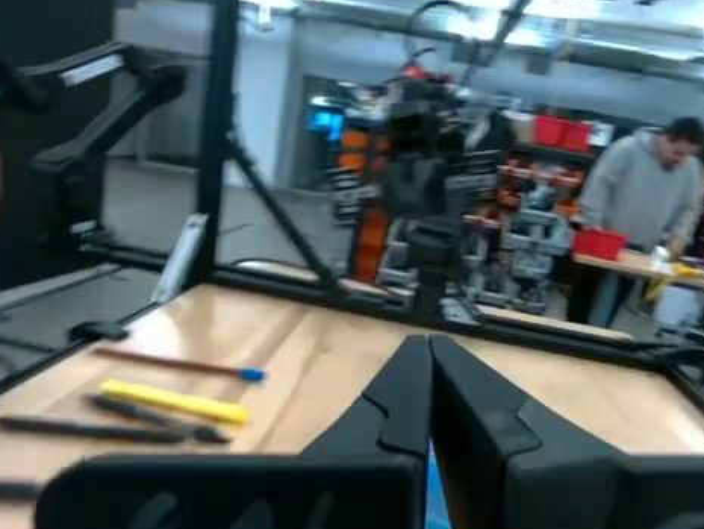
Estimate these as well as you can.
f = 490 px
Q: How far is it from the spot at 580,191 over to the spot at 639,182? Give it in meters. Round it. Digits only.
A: 0.3
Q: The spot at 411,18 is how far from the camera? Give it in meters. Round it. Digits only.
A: 4.7
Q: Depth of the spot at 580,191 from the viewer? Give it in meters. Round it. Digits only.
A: 2.4
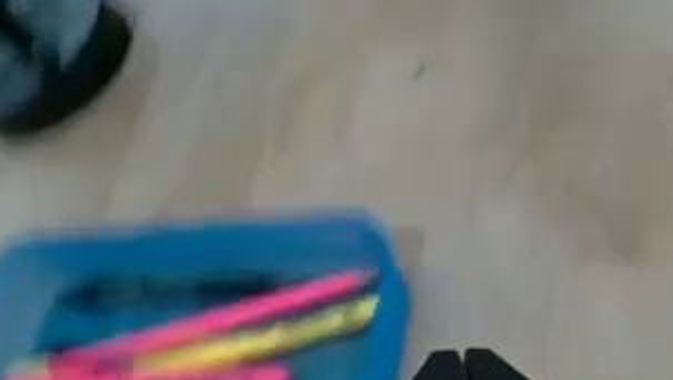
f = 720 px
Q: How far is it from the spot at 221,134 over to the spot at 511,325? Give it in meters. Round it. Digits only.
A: 0.2
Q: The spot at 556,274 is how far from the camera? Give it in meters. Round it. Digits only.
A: 0.3
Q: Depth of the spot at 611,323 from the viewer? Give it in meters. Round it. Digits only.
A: 0.3
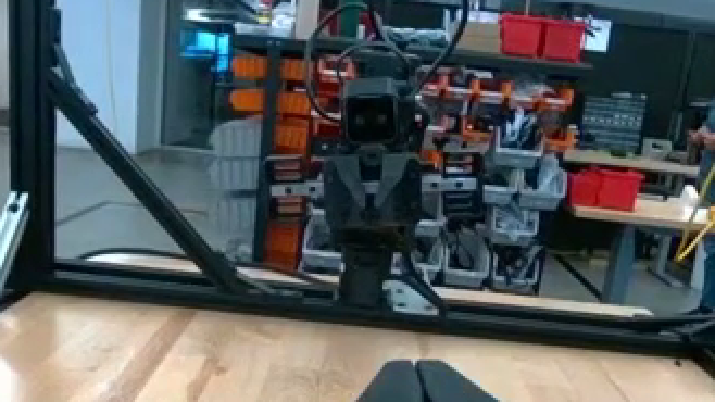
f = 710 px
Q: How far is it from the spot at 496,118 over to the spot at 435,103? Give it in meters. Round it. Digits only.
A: 0.2
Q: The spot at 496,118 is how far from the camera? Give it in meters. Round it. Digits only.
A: 2.4
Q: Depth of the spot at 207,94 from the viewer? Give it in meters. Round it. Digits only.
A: 5.0
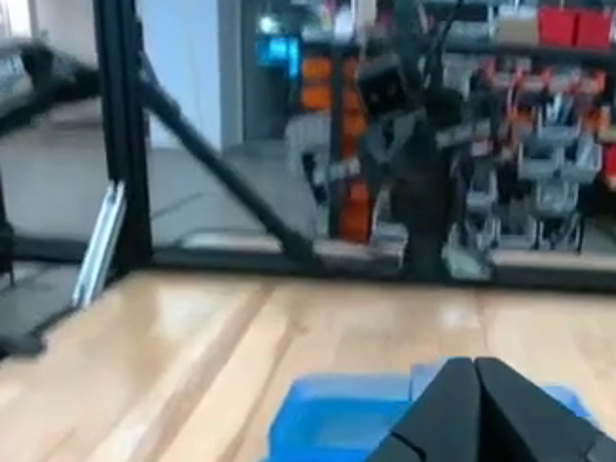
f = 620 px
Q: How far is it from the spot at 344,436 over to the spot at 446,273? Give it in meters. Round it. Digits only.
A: 0.4
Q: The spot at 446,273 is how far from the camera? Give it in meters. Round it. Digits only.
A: 0.8
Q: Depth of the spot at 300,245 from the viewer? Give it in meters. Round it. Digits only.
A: 0.8
